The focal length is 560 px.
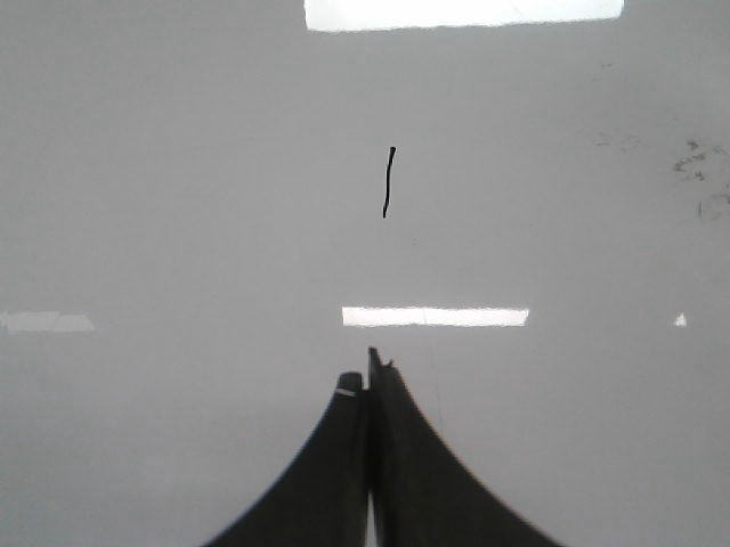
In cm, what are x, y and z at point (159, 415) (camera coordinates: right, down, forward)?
(-13.2, 10.1, 36.7)

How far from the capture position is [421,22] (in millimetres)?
404

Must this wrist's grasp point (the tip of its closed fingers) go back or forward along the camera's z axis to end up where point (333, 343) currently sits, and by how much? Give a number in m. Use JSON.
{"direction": "forward", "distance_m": 0.253}

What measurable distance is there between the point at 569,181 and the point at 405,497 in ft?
1.139

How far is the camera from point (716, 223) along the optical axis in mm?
370

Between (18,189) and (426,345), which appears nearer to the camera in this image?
(426,345)

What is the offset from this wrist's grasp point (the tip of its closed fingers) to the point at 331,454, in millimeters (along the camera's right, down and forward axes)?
(-7, -4, -35)

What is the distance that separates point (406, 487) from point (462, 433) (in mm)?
300

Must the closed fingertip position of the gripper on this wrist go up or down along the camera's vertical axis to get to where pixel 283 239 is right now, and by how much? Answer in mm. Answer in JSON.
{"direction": "up", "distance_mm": 46}

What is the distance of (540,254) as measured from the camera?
372 mm

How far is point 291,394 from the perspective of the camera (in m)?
0.365

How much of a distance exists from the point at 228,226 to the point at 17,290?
15.0 centimetres

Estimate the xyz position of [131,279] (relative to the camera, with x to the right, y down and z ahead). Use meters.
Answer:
(-0.156, 0.013, 0.384)

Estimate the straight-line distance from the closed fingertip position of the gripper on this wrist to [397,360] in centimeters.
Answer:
25.2

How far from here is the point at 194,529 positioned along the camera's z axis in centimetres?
35.5

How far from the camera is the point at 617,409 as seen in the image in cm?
35.3

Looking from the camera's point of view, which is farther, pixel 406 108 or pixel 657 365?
pixel 406 108

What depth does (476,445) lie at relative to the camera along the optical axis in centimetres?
35.4

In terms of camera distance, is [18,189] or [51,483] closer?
[51,483]

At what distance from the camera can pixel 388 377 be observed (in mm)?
109

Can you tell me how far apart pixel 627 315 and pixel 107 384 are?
0.341 m

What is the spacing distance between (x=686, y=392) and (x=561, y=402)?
7.6cm

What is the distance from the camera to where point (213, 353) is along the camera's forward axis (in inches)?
14.65

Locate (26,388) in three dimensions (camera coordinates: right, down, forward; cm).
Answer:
(-22.2, 8.4, 37.5)

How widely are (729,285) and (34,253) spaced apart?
18.17 inches
